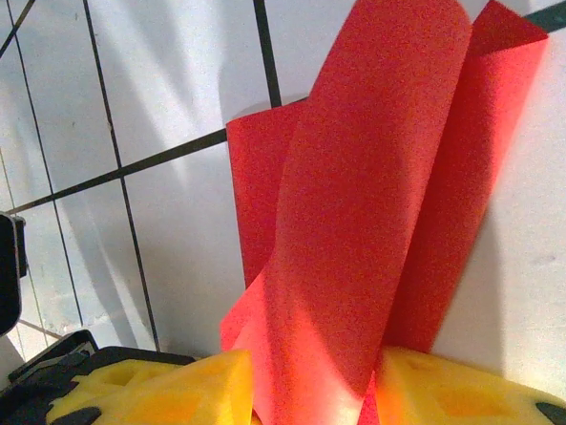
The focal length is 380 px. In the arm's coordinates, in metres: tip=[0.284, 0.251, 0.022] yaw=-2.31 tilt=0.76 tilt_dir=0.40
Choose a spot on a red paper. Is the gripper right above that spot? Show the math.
Red paper: pixel (353, 148)
Where the gripper would land: (329, 357)
Offset right in the picture ≈ 0.009 m
Offset up in the picture ≈ 0.053 m
Picture right, in the arm's axes = (cos(yaw), sin(yaw)) = (cos(-2.31), sin(-2.31)) = (-0.674, -0.739)
Picture up, in the arm's axes = (-sin(yaw), cos(yaw)) = (0.739, -0.674)
Move = offset right × picture right + offset up × picture up = 0.009 × (-0.674, -0.739) + 0.053 × (0.739, -0.674) = (0.033, -0.042) m
New position = tip + move = (0.284, 0.251) + (0.033, -0.042) = (0.317, 0.209) m
Distance to move = √(0.033² + (-0.042)²) = 0.053 m
Lined up (within 0.02 m)? 0.053 ≥ 0.02, so no
